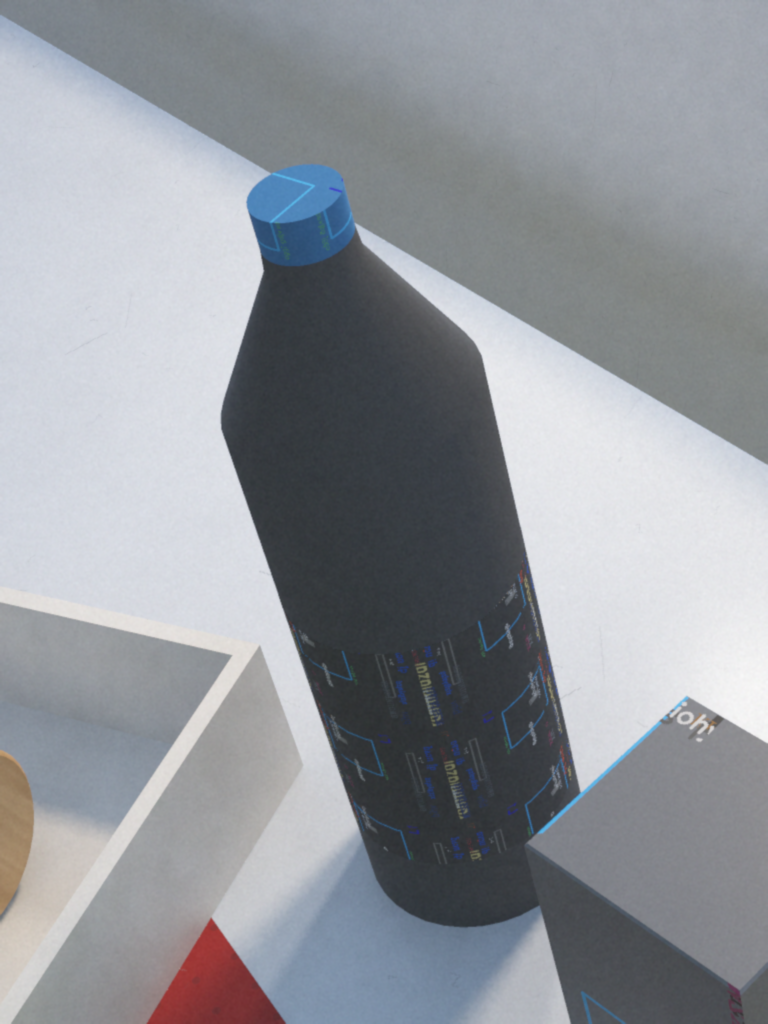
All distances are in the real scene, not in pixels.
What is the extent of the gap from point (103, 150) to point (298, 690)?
0.497m

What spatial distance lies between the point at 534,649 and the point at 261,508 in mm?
122

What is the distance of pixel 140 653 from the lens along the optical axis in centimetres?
84.8

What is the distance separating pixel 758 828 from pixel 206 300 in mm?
641

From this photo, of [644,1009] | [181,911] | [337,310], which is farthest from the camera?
[181,911]

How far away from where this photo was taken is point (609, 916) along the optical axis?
0.555m

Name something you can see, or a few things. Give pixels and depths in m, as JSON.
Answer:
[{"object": "bottle", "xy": [397, 559], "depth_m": 0.659}]

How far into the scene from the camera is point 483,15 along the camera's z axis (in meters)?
1.086

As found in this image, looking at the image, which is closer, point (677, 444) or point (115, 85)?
point (677, 444)

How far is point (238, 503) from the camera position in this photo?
100.1 centimetres

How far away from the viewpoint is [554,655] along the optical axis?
2.903 ft

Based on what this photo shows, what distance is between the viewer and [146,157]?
4.121 feet

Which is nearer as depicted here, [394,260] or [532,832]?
[532,832]

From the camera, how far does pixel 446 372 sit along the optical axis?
25.35 inches

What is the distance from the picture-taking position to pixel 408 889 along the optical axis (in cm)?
78.7

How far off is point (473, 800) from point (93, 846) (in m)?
0.194

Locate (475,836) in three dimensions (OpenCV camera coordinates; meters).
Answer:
(0.033, 0.119, 0.754)

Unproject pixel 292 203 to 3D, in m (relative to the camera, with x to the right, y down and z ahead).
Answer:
(-0.027, -0.092, 0.613)
